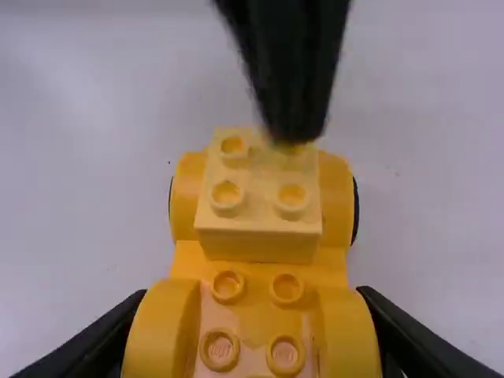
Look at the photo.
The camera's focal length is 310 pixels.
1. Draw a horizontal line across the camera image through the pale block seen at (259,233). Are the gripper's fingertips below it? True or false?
True
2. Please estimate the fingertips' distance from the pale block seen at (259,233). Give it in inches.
Around 1.2 inches
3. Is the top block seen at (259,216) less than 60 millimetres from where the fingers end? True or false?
True
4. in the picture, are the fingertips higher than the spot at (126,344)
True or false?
True
